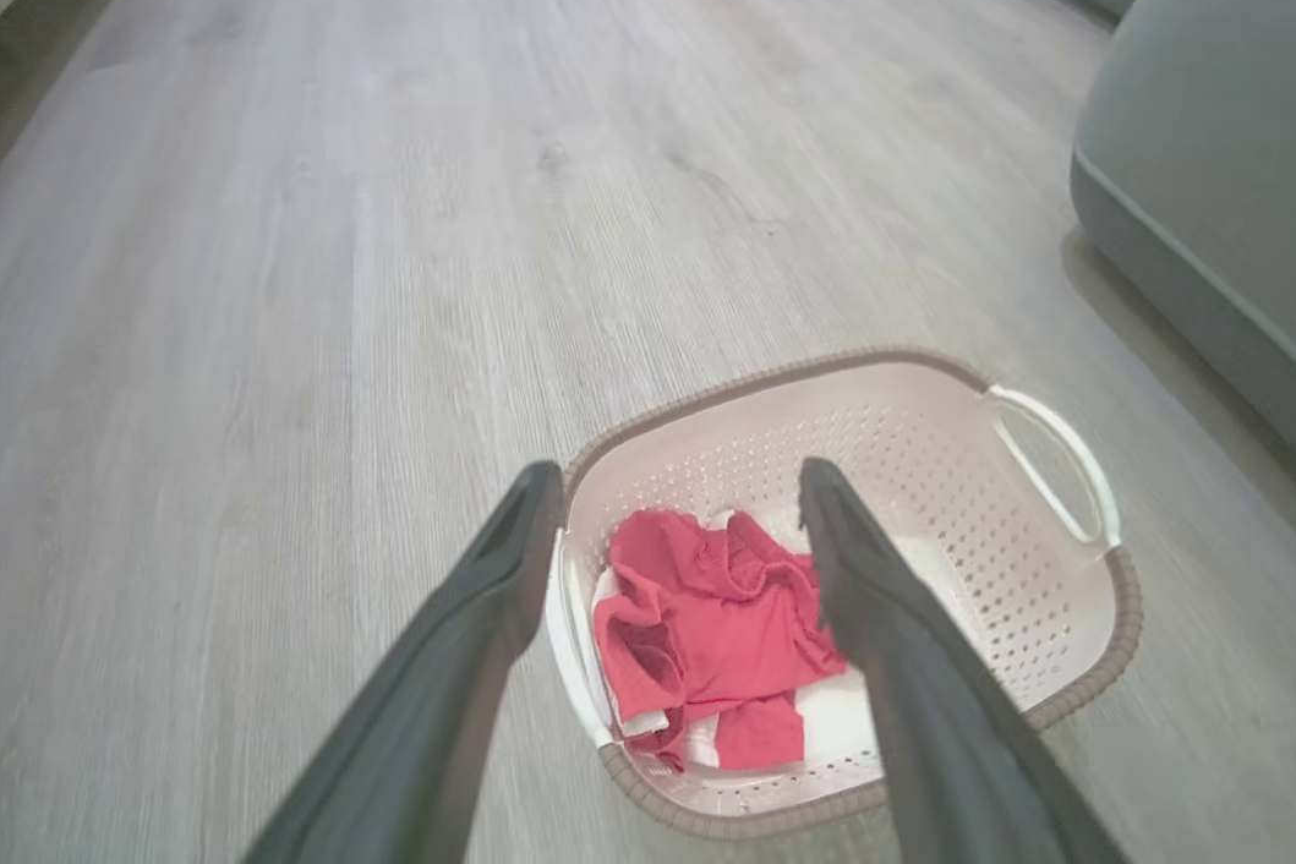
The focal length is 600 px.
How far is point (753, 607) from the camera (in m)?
0.443
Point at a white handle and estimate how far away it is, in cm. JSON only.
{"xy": [1102, 537], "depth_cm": 31.9}
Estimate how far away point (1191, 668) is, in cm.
42.3
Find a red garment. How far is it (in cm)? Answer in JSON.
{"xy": [710, 639], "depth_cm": 42.9}
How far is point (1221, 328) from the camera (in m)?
0.489
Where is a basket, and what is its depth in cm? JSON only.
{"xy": [890, 413], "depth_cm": 43.9}
